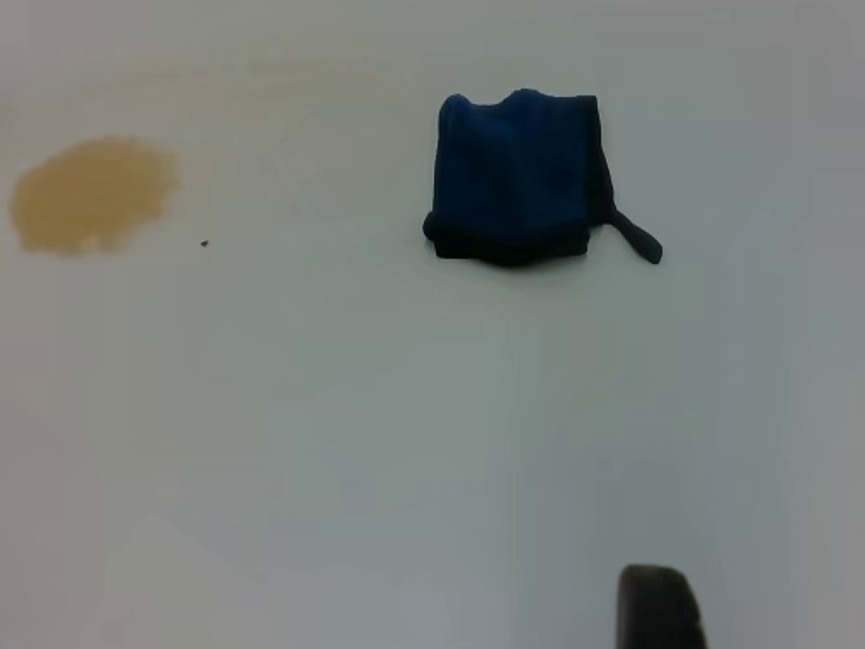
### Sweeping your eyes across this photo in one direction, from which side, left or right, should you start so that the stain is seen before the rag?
left

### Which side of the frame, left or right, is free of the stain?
right

